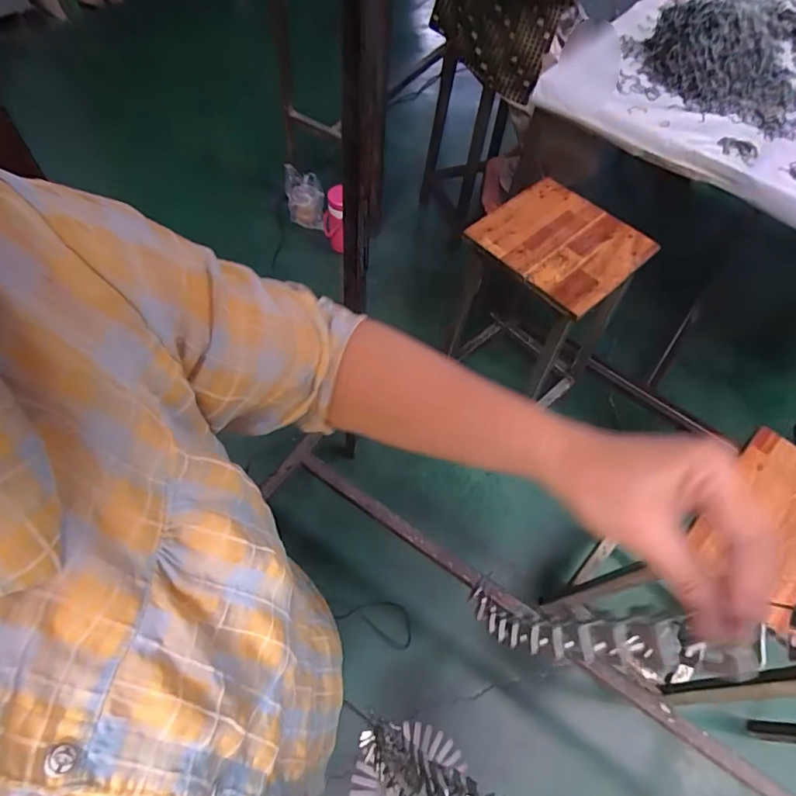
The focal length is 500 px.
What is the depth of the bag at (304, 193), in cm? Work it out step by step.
Opposite edges: (309, 171), (308, 229)
Real span ≈ 20.6 cm
Span in the image = √((309 − 308)² + (229 − 171)²) = 58 px
Distance = focal length × real span ÷ span in the image = 500 × 20.6 ÷ 58 = 177.6 cm
